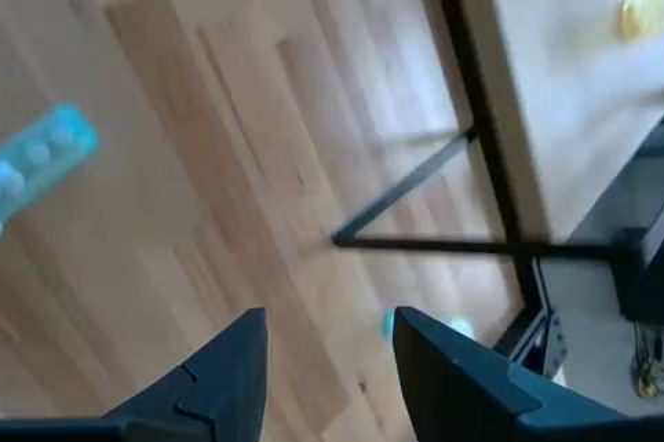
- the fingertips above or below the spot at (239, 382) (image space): above
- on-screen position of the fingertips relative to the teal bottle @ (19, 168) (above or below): below
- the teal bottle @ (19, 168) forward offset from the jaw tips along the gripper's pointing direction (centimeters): 9.7
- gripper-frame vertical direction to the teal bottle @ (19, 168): up
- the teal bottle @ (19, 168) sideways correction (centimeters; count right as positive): -13.1
